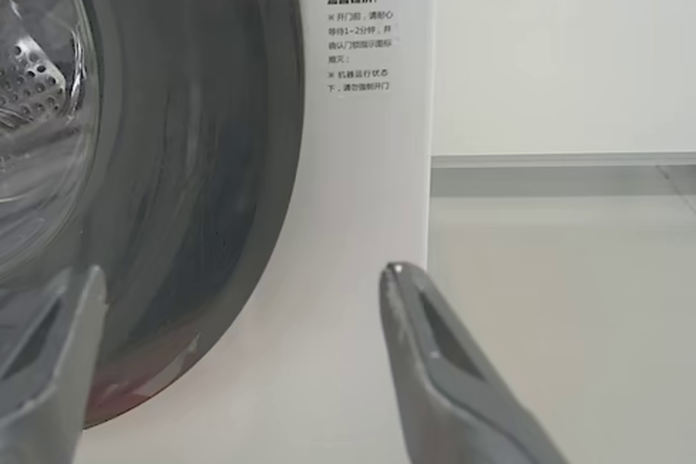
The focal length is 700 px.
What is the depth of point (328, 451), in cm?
48.1
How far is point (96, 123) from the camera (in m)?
0.349
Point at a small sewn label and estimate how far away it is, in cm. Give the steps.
Pixel: (362, 26)
Edge pixels: (323, 42), (399, 40)
Apparent size = √((399 - 323)² + (42 - 40)²) = 76 px
Physical size ≈ 3.5 cm
Depth = focal length · physical size / apparent size = 700 · 3.5 / 76 = 32.2 cm
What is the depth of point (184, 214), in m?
0.355
